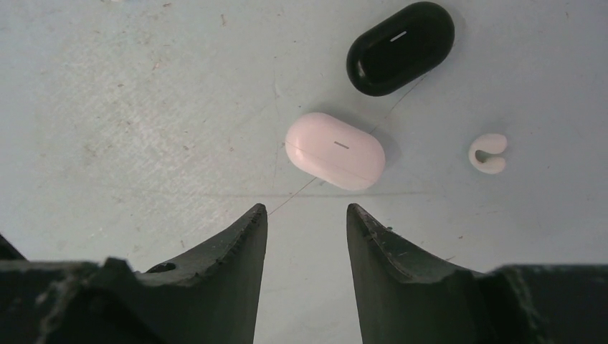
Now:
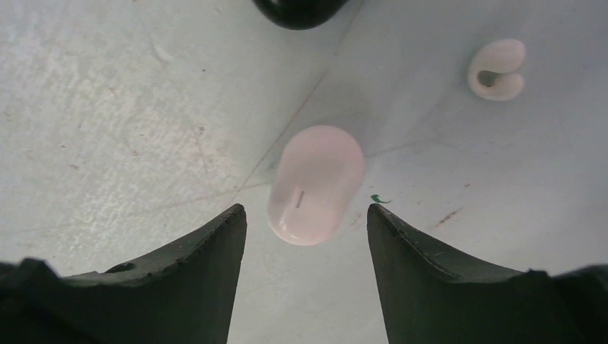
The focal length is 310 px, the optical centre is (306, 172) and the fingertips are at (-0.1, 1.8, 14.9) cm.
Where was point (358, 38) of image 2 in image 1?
[402, 111]
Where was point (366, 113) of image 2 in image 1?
[397, 162]
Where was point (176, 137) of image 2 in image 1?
[264, 145]
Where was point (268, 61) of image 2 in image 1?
[341, 111]
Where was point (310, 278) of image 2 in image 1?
[320, 292]
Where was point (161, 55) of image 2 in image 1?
[277, 91]
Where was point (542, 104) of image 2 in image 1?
[518, 185]
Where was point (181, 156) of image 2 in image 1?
[261, 160]
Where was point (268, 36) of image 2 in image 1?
[347, 96]
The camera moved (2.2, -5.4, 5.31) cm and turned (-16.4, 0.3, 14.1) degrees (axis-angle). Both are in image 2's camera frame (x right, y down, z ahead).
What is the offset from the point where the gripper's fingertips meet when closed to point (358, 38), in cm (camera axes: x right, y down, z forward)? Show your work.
Match in image 1: (402, 111)
Lens distortion: small
Corrected for the turn = (402, 111) rotated by (16.4, -0.3, -14.1) degrees = (380, -14)
Parallax in y = -14 − 38 = -52 px
Pixels from centre = -14 − 172 = -186 px
Depth = (focal length × move down − pixels from centre × move ahead) / parallax = (310 × (-5.4) − (-186) × 5.31) / (-52) = (-1674 − (-987.66)) / (-52) = -686.34 / (-52) = 13.2 cm
Right of the camera = (x − centre x) × depth / focal length = (358 − 306) × 13.2 / 310 = 2.2 cm
Down from the camera = (y − centre y) × depth / focal length = (38 − 172) × 13.2 / 310 = -5.7 cm
From the fingertips = (right, down, depth) − fingertips = (2.2, -5.7, 13.2) − (-0.1, 1.8, 14.9) = (2.3, -7.5, -1.7) cm
Between the fingers? no
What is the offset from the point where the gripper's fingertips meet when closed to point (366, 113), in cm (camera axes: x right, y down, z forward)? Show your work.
Match in image 1: (397, 162)
Lens distortion: small
Corrected for the turn = (397, 162) rotated by (16.4, -0.3, -14.1) degrees = (384, 47)
Parallax in y = 47 − 113 = -66 px
Pixels from centre = 47 − 172 = -125 px
Depth = (focal length × move down − pixels from centre × move ahead) / parallax = (310 × (-5.4) − (-125) × 5.31) / (-66) = (-1674 − (-663.75)) / (-66) = -1010.25 / (-66) = 15.3 cm
Right of the camera = (x − centre x) × depth / focal length = (366 − 306) × 15.3 / 310 = 3.0 cm
Down from the camera = (y − centre y) × depth / focal length = (113 − 172) × 15.3 / 310 = -2.9 cm
From the fingertips = (right, down, depth) − fingertips = (3.0, -2.9, 15.3) − (-0.1, 1.8, 14.9) = (3.1, -4.7, 0.4) cm
Between the fingers? no
